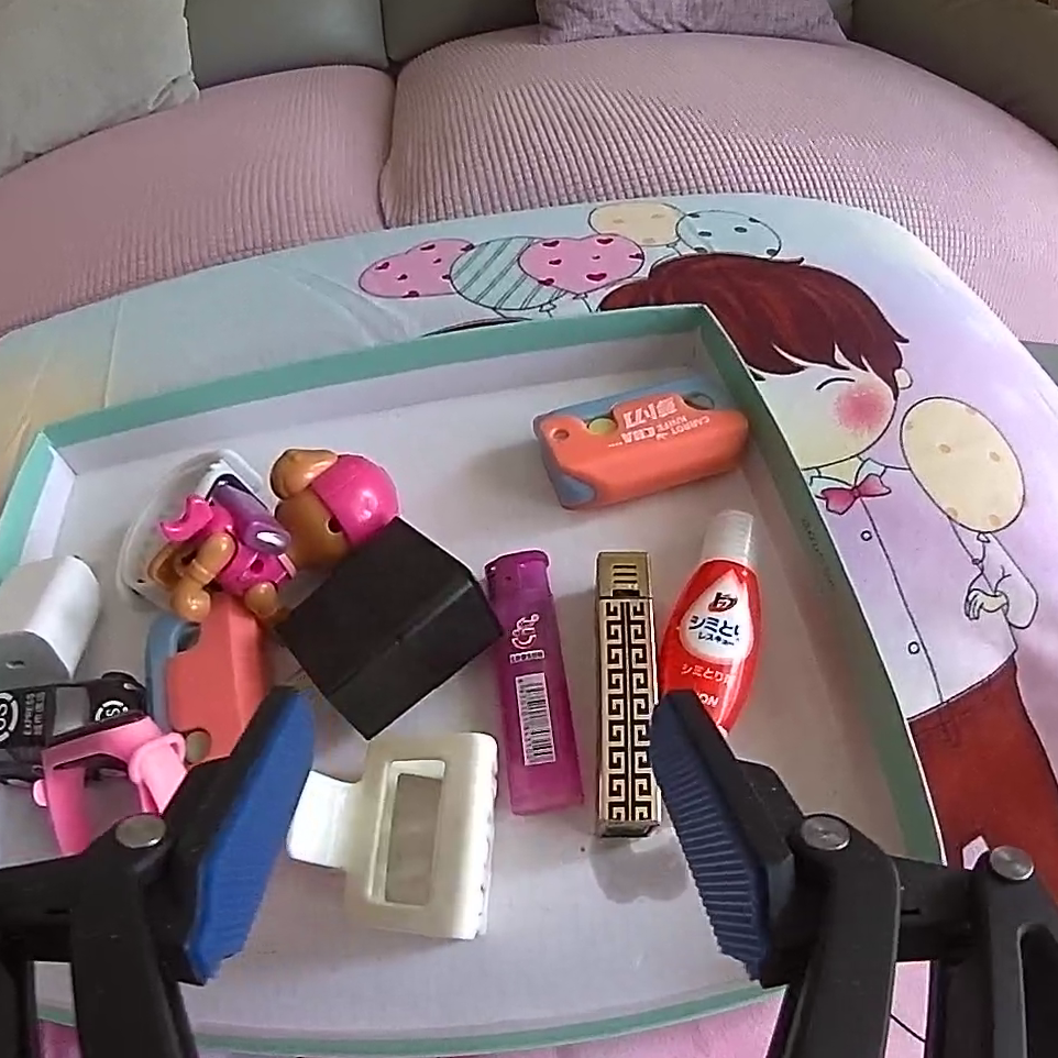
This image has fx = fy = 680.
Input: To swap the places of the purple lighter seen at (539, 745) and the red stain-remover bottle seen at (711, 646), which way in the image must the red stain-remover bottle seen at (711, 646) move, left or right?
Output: left
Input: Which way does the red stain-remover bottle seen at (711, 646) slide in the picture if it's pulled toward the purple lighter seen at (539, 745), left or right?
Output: left
